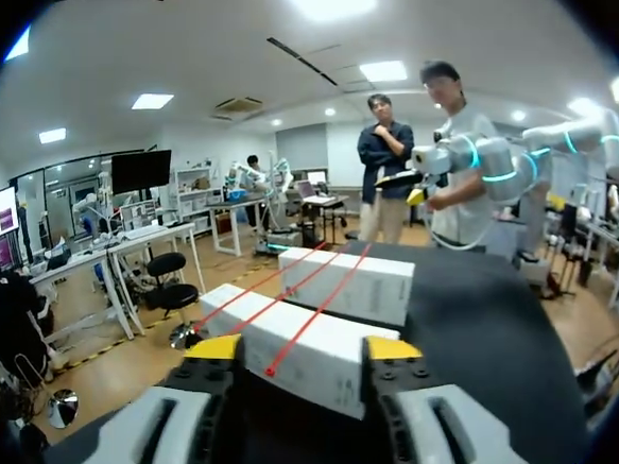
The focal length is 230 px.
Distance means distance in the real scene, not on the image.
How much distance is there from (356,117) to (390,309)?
5.335 m

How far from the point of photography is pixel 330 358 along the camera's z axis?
196mm

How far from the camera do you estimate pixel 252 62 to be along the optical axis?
2171 millimetres

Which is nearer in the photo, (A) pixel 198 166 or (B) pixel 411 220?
(A) pixel 198 166

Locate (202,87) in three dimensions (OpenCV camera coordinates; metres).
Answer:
(-1.589, -2.196, 2.588)

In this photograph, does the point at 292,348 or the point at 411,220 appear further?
the point at 411,220

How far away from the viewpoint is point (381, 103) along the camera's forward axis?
58.94 inches

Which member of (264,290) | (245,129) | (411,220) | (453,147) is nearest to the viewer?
(453,147)

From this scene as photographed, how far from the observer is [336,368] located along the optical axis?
196 millimetres

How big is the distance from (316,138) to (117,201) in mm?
5242

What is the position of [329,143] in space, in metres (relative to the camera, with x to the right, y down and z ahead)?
(0.523, -2.272, 5.473)

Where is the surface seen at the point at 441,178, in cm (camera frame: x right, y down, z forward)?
(32.4, -13.4, 47.6)

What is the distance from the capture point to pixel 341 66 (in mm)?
2460

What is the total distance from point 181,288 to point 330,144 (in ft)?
16.616

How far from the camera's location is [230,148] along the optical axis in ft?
16.790

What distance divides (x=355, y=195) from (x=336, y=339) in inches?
210.58

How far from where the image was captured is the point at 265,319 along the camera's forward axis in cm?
25.7

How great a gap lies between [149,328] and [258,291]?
1124 millimetres

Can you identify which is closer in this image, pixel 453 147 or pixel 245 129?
pixel 453 147

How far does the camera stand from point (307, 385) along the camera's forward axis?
22.7 cm

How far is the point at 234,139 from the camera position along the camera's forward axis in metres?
5.165

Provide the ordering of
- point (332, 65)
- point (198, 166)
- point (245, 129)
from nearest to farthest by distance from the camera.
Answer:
point (332, 65) < point (198, 166) < point (245, 129)

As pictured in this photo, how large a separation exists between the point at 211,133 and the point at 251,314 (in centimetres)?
548.4
